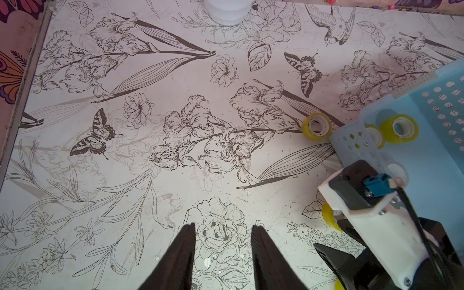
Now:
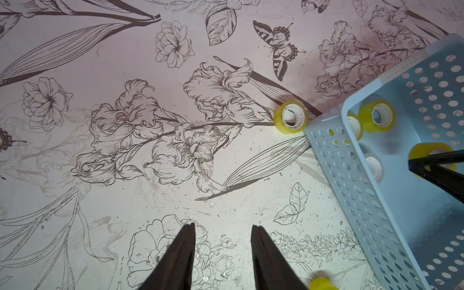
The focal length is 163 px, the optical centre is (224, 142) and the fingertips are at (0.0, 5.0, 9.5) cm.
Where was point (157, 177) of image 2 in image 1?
[207, 167]
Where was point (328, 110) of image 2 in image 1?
[350, 122]
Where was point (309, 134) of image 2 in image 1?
[333, 141]
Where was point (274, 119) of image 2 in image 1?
[301, 127]
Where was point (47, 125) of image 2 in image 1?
[137, 124]
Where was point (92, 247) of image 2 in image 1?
[158, 215]
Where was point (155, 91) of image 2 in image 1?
[209, 103]
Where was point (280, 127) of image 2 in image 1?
[307, 134]
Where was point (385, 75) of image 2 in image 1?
[396, 92]
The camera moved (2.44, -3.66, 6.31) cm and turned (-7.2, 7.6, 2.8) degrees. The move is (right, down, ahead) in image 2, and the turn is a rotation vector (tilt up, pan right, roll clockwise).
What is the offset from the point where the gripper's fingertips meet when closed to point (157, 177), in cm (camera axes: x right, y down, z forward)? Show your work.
Match in image 1: (207, 167)
Lens distortion: small
Without the rotation = (207, 167) rotated by (7.2, -7.6, -2.8) degrees = (186, 148)
Disparity in x = 186 - 157 = 29 px
Pixels from centre = 186 - 224 = -38 px
Depth = (focal length · move right - pixels from centre · move ahead) / disparity = (163 · 2.44 - (-38) · 6.31) / 29 = (397.72 - (-239.78)) / 29 = 637.5 / 29 = 22.0 cm
Right of the camera ≈ -9.0 cm
Down from the camera ≈ 4.5 cm
Offset = (right, down, depth) - fingertips = (-9.0, 4.5, 22.0) - (0.0, 5.0, 9.5) = (-9.0, -0.5, 12.5) cm
Between the fingers? no
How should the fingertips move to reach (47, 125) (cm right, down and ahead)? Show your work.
Match in image 1: (137, 124)
Lens distortion: small
Without the rotation = (137, 124) rotated by (7.2, -7.6, -2.8) degrees = (103, 106)
Disparity in x = 103 - 47 = 56 px
Pixels from centre = 103 - 224 = -121 px
Depth = (focal length · move right - pixels from centre · move ahead) / disparity = (163 · 2.44 - (-121) · 6.31) / 56 = (397.72 - (-763.51)) / 56 = 1161.23 / 56 = 20.7 cm
Right of the camera ≈ -22.5 cm
Down from the camera ≈ -2.0 cm
Offset = (right, down, depth) - fingertips = (-22.5, -2.0, 20.7) - (0.0, 5.0, 9.5) = (-22.5, -7.0, 11.2) cm
Between the fingers? no
